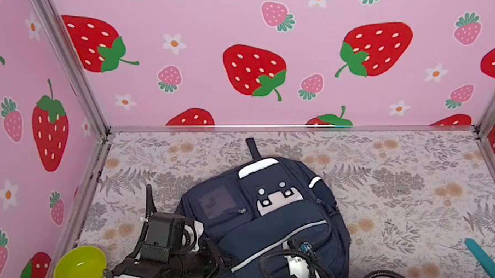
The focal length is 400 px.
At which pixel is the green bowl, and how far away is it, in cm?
(75, 268), 92.1 cm
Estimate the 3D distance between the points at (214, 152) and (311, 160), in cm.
28.7
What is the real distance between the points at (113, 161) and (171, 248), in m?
0.573
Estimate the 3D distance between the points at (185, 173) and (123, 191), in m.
0.175
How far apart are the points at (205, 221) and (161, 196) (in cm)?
19.7
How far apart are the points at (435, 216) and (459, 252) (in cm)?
11.0
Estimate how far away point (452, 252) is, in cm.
97.9
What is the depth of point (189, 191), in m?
1.032
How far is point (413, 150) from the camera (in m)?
1.198
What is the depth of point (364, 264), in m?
0.959
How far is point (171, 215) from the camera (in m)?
0.703
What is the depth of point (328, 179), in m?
1.123
